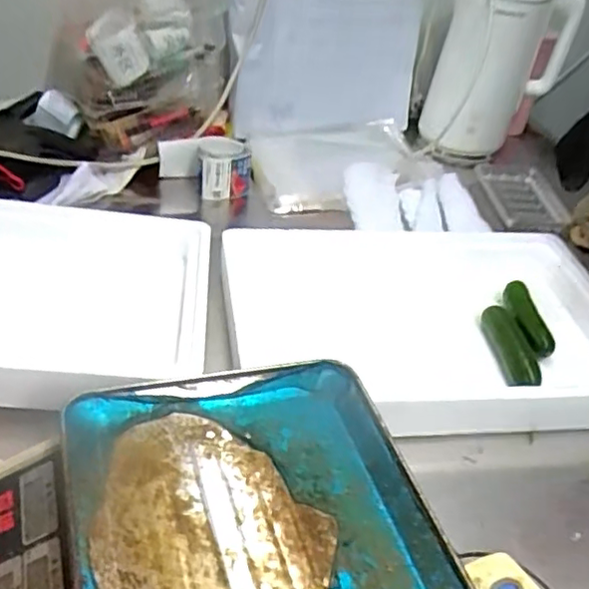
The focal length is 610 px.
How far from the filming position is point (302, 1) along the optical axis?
37.99 inches

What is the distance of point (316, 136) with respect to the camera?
1042 mm

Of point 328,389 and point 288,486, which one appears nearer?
point 288,486

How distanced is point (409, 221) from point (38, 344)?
555mm

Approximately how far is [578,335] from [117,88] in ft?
2.21

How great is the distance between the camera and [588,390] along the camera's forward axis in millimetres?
614

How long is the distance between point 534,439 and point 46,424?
19.42 inches

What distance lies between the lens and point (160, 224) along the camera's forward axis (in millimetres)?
757

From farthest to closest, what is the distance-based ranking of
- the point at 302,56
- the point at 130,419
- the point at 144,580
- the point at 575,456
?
the point at 302,56, the point at 575,456, the point at 130,419, the point at 144,580

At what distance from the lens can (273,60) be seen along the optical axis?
1026 mm

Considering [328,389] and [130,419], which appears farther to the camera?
[328,389]

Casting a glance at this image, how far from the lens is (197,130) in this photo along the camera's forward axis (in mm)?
964

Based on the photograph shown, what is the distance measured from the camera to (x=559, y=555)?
20.61 inches

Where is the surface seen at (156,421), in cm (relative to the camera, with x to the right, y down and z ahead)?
(-10.6, 9.8, 45.6)

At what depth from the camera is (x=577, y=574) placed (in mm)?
509

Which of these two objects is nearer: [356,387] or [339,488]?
[339,488]

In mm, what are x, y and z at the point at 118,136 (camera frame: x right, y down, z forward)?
(-256, -222, 918)

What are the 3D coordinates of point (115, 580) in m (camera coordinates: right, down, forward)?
(-0.112, 0.178, 0.351)

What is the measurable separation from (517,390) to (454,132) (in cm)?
55.8

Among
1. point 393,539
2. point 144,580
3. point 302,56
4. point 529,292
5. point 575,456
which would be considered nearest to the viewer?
point 144,580

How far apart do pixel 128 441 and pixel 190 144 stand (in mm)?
566

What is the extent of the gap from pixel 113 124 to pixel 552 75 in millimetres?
730

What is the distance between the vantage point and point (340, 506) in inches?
16.43
